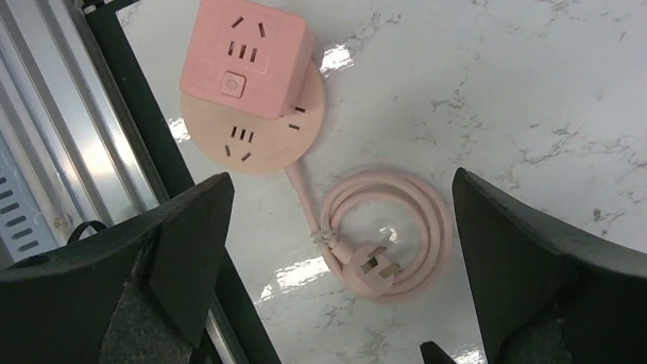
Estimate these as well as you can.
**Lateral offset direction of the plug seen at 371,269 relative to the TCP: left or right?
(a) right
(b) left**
(a)

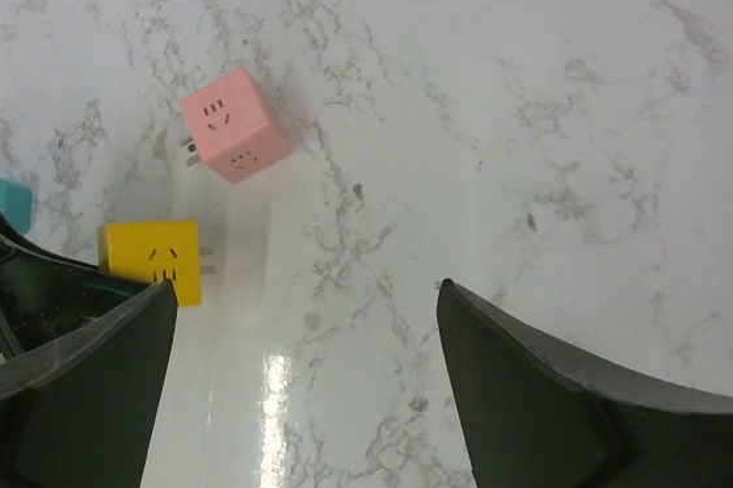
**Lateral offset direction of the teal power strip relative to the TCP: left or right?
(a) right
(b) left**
(b)

